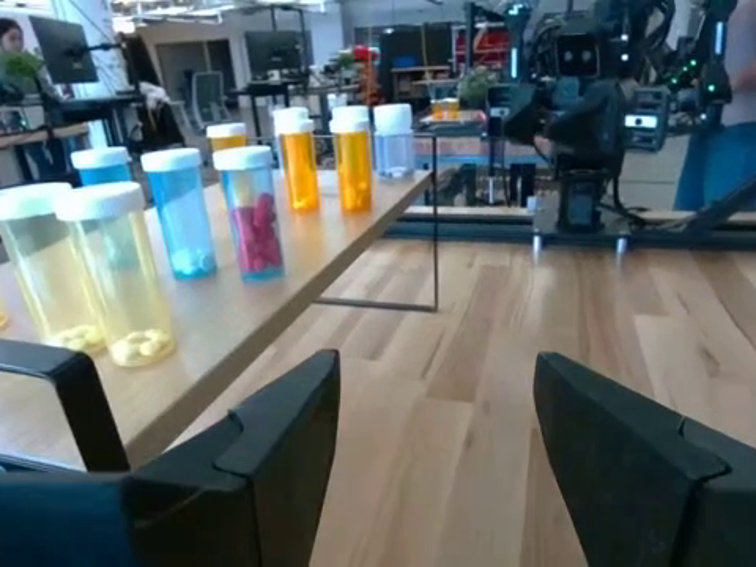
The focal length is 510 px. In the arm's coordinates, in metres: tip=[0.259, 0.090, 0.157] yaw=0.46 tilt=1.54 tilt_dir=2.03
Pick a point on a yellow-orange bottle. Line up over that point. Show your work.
Yellow-orange bottle: pixel (293, 126)
Going straight down, the gripper lands: below the image
Gap right in the image ≈ -0.081 m
Gap up in the image ≈ 0.273 m
Image right, in the arm's axes = (cos(yaw), sin(yaw)) = (cos(0.46), sin(0.46)) = (0.896, 0.444)
Image up, in the arm's axes = (-sin(yaw), cos(yaw)) = (-0.444, 0.896)
Move = gap right × image right + gap up × image up = -0.081 × (0.896, 0.444) + 0.273 × (-0.444, 0.896) = (-0.194, 0.209) m
Target = tip + move = (0.259, 0.090) + (-0.194, 0.209) = (0.065, 0.299) m
Length of the move = √((-0.194)² + 0.209²) = 0.285 m
Lined up before the move (within 0.02 m)? 0.285 ≥ 0.02, so no
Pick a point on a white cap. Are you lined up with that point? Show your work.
White cap: pixel (111, 199)
Going straight down, the gripper lands: below the image
Gap right in the image ≈ -0.103 m
Gap up in the image ≈ 0.070 m
Image right, in the arm's axes = (cos(yaw), sin(yaw)) = (cos(0.46), sin(0.46)) = (0.896, 0.444)
Image up, in the arm's axes = (-sin(yaw), cos(yaw)) = (-0.444, 0.896)
Move = gap right × image right + gap up × image up = -0.103 × (0.896, 0.444) + 0.070 × (-0.444, 0.896) = (-0.123, 0.017) m
Target = tip + move = (0.259, 0.090) + (-0.123, 0.017) = (0.136, 0.107) m
Length of the move = √((-0.123)² + 0.017²) = 0.124 m
Lined up (within 0.02 m)? 0.124 ≥ 0.02, so no
